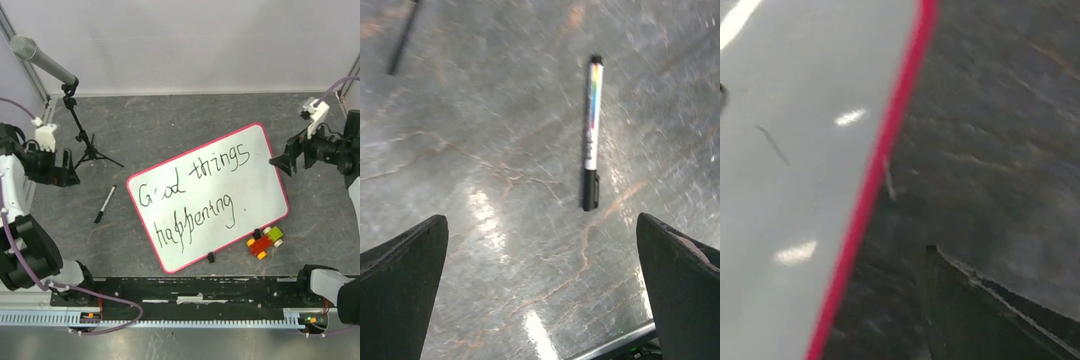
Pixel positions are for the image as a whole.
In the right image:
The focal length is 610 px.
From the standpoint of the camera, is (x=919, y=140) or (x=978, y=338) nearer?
(x=978, y=338)

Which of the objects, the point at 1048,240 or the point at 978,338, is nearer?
the point at 978,338

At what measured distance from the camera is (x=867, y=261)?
0.400 metres

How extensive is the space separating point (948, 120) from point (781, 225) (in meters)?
0.207

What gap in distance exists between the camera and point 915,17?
22.0 cm

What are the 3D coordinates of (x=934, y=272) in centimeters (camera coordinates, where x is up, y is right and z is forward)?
(-2.1, 0.7, 14.4)

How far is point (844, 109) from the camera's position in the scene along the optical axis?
0.234 meters

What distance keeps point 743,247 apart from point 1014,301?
0.170m

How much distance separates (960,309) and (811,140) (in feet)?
0.427

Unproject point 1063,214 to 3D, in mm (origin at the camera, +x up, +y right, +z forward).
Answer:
(-22, 102, 431)

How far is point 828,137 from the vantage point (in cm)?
23.8

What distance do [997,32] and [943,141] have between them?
92mm

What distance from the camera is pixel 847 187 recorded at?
0.246 metres

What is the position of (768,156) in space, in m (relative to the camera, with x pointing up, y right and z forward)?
(0.010, -0.053, 0.243)

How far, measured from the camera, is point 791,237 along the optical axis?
0.841 ft

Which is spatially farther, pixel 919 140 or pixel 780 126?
pixel 919 140

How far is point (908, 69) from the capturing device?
0.227m

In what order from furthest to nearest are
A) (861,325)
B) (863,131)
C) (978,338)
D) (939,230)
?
(939,230), (861,325), (863,131), (978,338)

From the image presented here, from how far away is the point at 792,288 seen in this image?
26.6 centimetres

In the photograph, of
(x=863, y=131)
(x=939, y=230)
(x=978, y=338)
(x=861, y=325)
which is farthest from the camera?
(x=939, y=230)

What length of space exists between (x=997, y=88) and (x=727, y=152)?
0.250 meters

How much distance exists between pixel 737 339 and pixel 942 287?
174mm

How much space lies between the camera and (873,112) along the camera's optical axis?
0.233m
